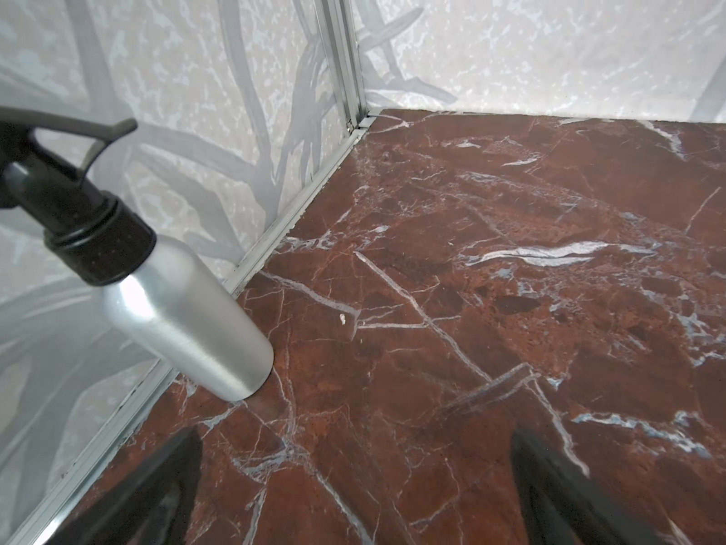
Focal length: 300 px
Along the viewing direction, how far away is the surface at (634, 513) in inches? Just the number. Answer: 5.5
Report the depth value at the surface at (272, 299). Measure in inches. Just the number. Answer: 10.0
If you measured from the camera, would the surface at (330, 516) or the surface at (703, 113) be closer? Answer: surface at (330, 516)
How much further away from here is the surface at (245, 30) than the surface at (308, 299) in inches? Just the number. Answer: 2.2
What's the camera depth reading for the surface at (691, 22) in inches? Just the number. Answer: 10.7
